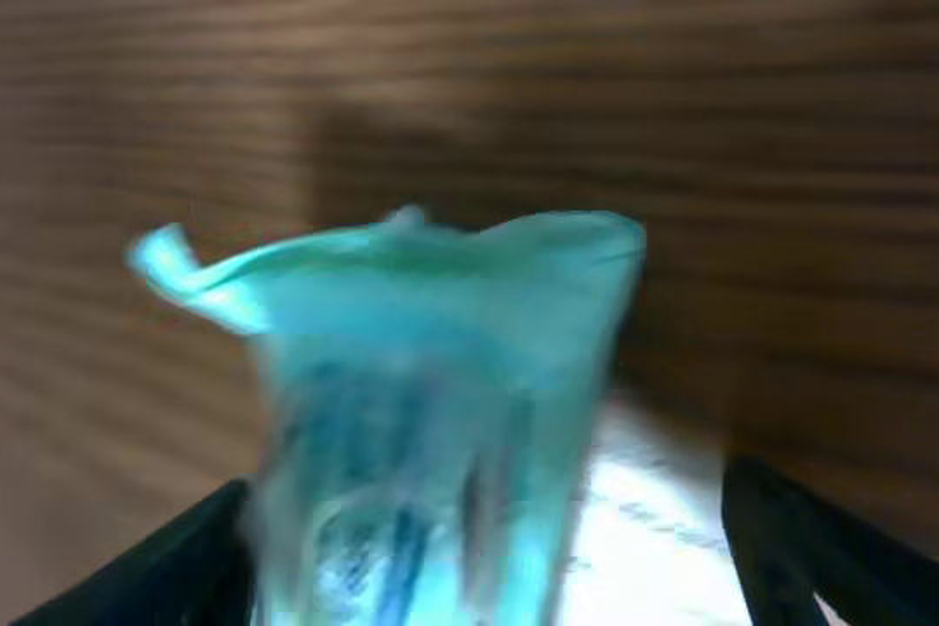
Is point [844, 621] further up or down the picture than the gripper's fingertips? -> down
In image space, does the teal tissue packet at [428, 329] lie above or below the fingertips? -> above
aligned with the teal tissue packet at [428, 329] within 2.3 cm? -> no
